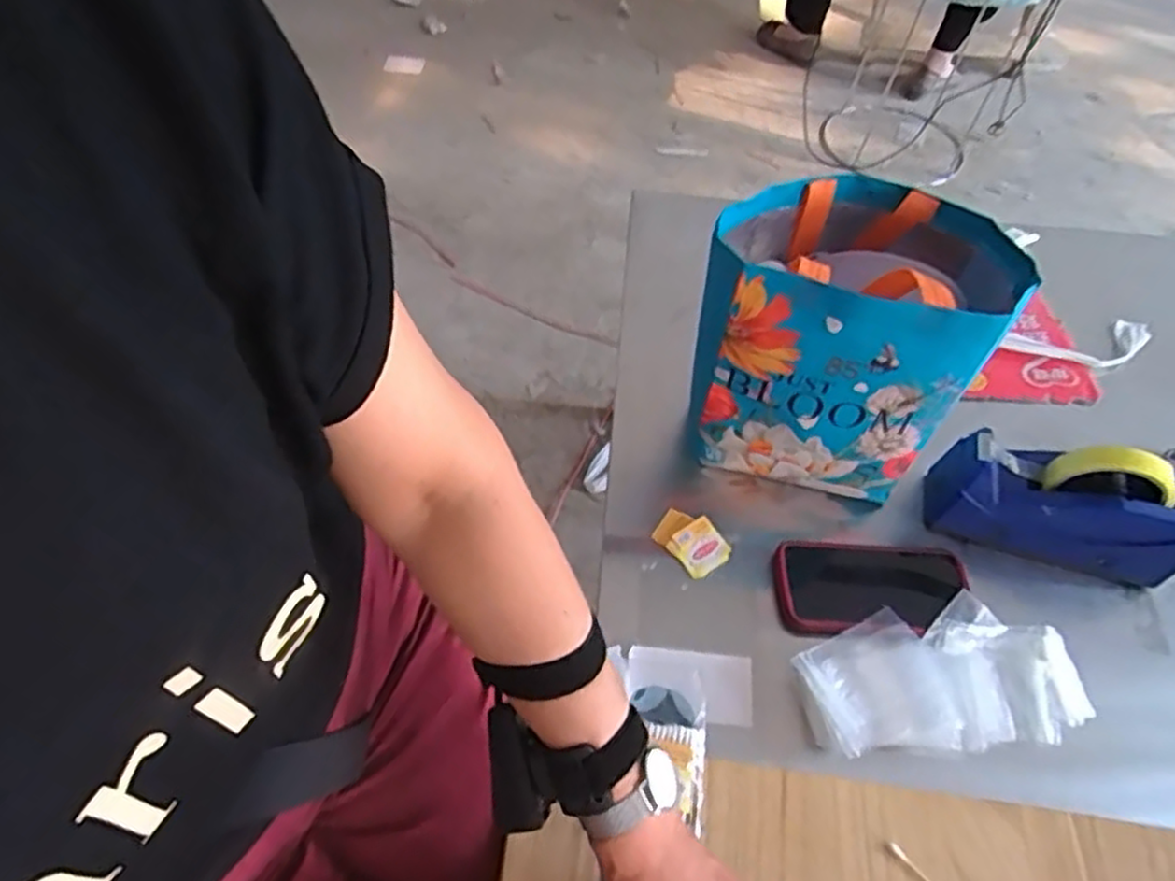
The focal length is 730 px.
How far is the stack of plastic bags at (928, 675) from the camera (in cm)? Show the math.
Edge pixels: (799, 692), (1075, 665)
True size ≈ 23.1 cm
Size in pixels = √((1075 - 799)² + (692 - 665)²) = 277 px
Depth = focal length · true size / size in pixels = 730 · 23.1 / 277 = 60.9 cm
